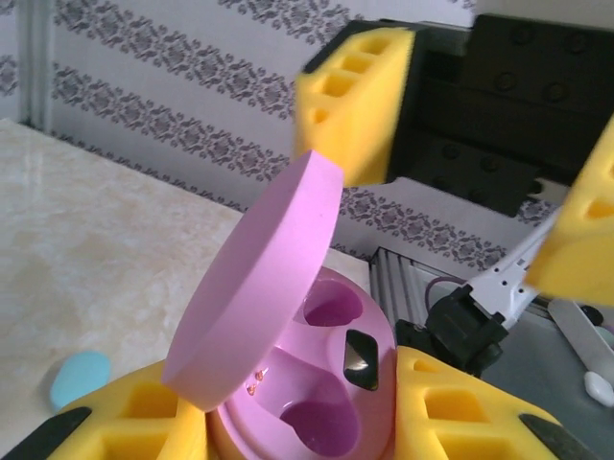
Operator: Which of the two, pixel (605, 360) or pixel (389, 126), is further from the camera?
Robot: pixel (605, 360)
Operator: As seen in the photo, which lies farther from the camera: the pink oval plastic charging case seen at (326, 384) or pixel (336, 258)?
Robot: pixel (336, 258)
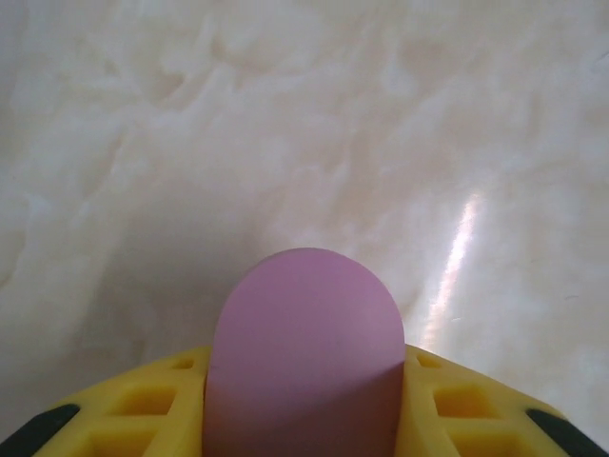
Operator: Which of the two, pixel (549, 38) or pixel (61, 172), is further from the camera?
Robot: pixel (549, 38)
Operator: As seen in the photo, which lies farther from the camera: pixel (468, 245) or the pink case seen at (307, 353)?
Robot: pixel (468, 245)
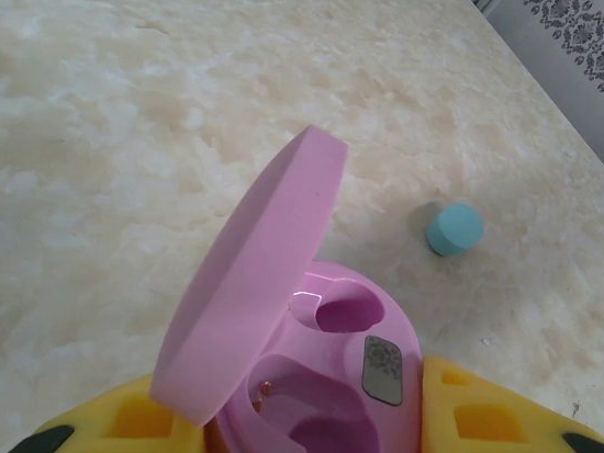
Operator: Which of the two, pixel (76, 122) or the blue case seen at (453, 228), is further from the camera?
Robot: blue case seen at (453, 228)
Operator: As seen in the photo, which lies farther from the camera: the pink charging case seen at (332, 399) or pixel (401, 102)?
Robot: pixel (401, 102)
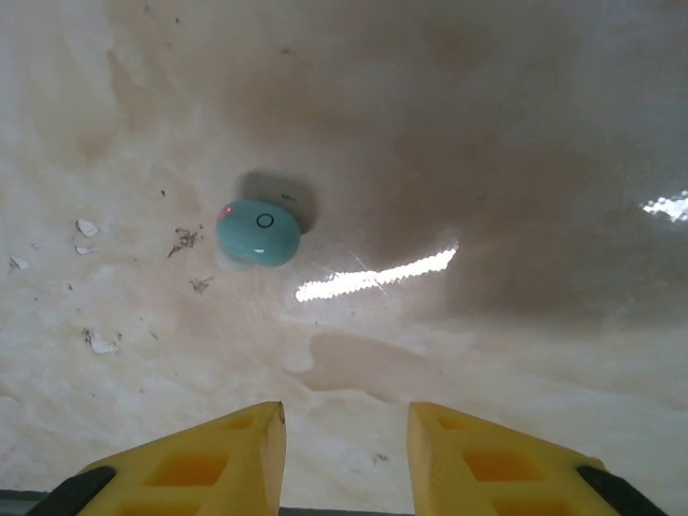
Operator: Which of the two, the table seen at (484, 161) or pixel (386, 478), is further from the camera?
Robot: pixel (386, 478)
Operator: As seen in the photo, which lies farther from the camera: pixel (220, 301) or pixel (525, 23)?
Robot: pixel (220, 301)
